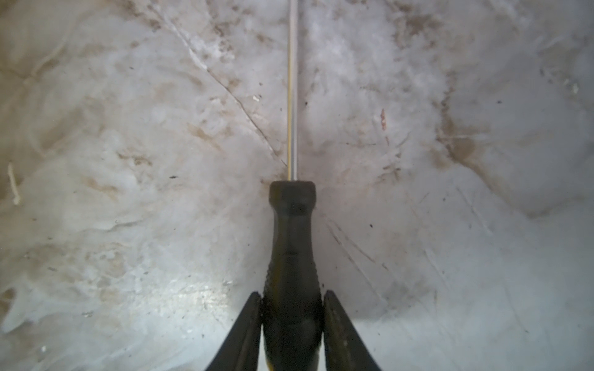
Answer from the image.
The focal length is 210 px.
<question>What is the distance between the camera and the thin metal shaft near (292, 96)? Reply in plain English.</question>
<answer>From the viewpoint of this photo, the thin metal shaft near (292, 96) is 9.9 cm away.</answer>
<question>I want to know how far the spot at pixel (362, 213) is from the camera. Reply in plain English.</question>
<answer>The depth at the spot at pixel (362, 213) is 10.5 cm.</answer>
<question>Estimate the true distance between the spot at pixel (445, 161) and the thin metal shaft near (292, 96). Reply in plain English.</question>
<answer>A straight line from the spot at pixel (445, 161) to the thin metal shaft near (292, 96) would be 8.2 cm long.</answer>
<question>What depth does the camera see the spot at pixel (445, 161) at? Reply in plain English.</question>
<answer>The camera is separated from the spot at pixel (445, 161) by 10.4 cm.</answer>
